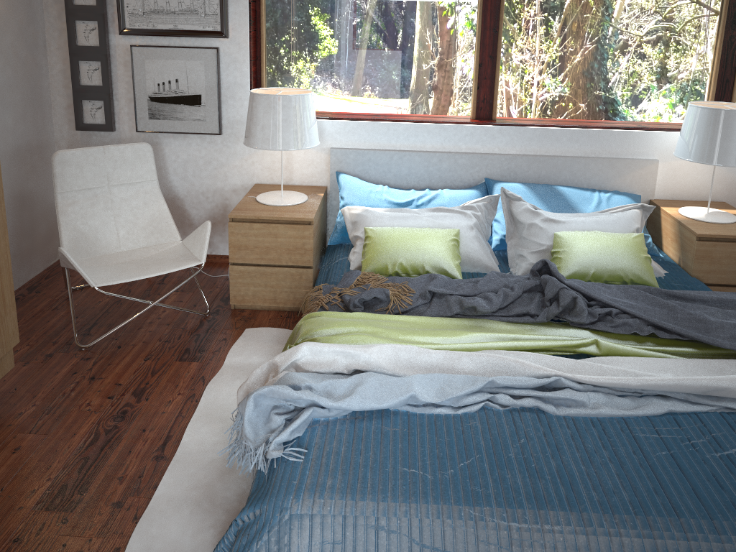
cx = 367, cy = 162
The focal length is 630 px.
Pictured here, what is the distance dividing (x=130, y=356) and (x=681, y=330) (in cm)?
225

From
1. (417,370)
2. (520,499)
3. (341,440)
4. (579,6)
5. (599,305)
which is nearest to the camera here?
(520,499)

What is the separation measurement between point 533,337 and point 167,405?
1.42m

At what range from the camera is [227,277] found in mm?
3629

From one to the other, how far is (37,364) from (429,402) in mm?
1790

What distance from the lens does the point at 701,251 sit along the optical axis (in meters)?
3.04

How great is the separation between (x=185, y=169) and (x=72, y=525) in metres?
2.15

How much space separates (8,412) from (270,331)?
1.09 meters

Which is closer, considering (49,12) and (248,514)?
(248,514)

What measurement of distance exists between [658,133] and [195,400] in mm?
2792

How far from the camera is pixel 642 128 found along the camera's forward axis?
357 cm

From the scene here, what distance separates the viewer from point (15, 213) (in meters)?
3.37

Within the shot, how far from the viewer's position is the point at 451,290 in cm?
253

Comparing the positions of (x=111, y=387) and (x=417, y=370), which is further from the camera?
(x=111, y=387)

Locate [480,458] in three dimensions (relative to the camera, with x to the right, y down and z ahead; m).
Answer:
(0.31, 0.82, 1.74)

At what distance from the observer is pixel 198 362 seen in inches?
108

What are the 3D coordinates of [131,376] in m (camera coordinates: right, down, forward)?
(-0.99, 0.90, 2.62)

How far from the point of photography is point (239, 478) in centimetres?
202

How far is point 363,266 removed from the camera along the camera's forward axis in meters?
2.91

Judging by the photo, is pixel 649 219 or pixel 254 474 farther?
pixel 649 219

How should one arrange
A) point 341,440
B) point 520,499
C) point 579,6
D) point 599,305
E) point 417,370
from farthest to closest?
point 579,6 > point 599,305 > point 417,370 > point 341,440 > point 520,499

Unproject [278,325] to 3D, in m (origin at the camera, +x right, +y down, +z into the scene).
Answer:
(-0.44, 0.81, 3.08)

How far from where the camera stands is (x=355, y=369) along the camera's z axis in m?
2.06
